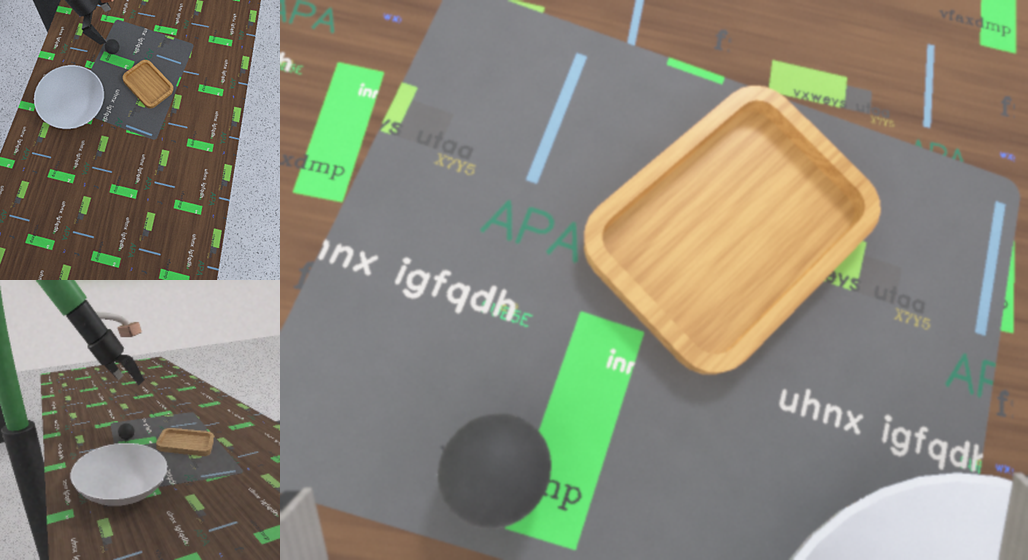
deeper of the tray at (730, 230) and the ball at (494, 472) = the tray
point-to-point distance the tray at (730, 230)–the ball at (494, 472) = 6.0 in
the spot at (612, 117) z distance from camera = 11.3 in
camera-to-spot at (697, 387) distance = 10.3 in
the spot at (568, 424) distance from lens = 9.8 in
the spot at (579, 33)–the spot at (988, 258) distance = 9.5 in
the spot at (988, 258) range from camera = 11.7 in
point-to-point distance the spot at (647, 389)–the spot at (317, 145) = 7.5 in
